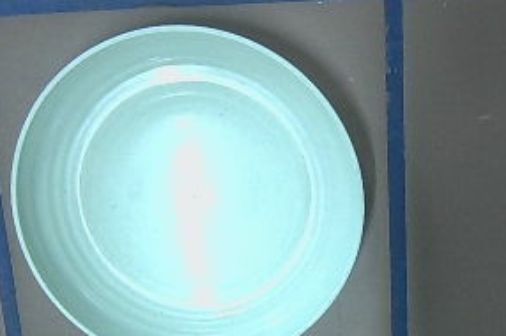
**Question:** Set the gripper width for the plate at (190, 198): how wide is it, in cm?
**Answer:** 19.7cm

**Question:** Tell me the distance from the viewpoint to the plate at (190, 198). I need it in cm.
**Answer:** 47.9cm

